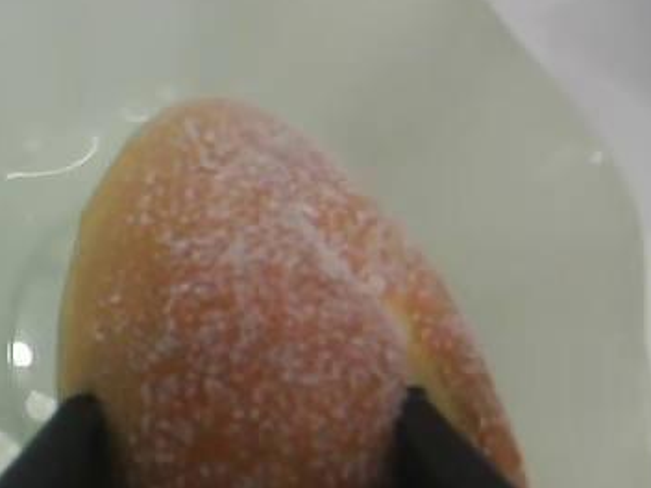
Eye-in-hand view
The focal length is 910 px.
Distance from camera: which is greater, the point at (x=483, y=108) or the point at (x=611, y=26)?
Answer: Looks like the point at (x=611, y=26).
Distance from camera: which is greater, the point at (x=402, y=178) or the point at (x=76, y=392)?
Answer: Looks like the point at (x=402, y=178).
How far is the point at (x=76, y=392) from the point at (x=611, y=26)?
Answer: Best guess: 231 mm.
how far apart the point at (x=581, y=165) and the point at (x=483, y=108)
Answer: Just about 26 mm.
